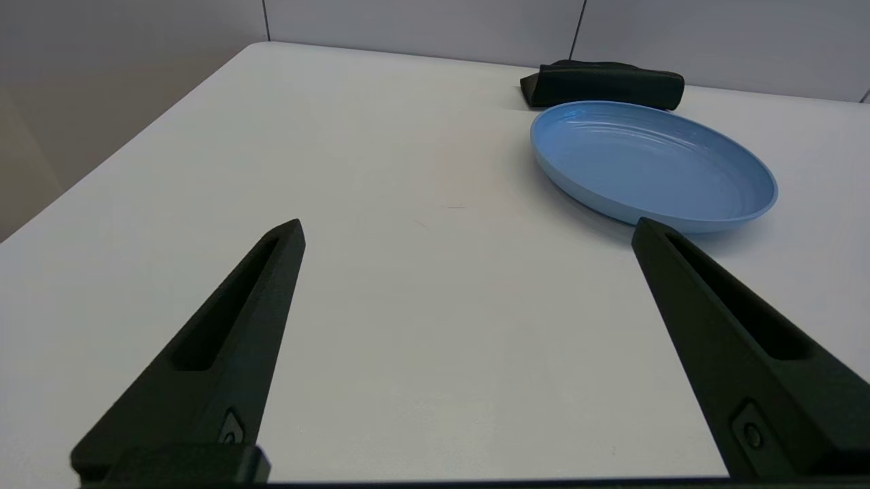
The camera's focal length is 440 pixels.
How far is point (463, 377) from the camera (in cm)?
22.4
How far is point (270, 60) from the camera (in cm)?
52.9
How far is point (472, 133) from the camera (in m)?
0.425
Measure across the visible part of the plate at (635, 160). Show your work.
Real size ~ 19.2 cm
Edges: (531, 142), (776, 195)
Apparent size = sqrt((776 - 531)**2 + (195 - 142)**2) = 251 px
